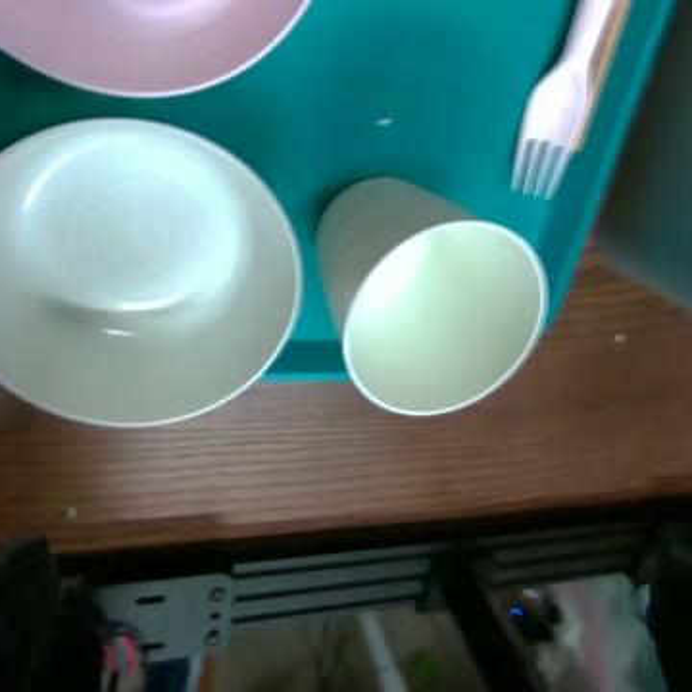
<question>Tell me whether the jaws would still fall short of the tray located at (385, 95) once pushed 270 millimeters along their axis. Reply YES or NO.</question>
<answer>NO</answer>
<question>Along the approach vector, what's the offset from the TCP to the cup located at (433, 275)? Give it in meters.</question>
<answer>0.194</answer>
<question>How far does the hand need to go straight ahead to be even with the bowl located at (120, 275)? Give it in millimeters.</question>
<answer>176</answer>
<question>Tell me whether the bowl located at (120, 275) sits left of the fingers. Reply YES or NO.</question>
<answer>YES</answer>
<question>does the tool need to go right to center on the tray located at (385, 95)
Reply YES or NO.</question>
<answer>YES</answer>
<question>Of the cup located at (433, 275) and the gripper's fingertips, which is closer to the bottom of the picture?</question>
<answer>the gripper's fingertips</answer>
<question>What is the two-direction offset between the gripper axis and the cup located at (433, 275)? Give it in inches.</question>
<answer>right: 1.4, then down: 0.9</answer>
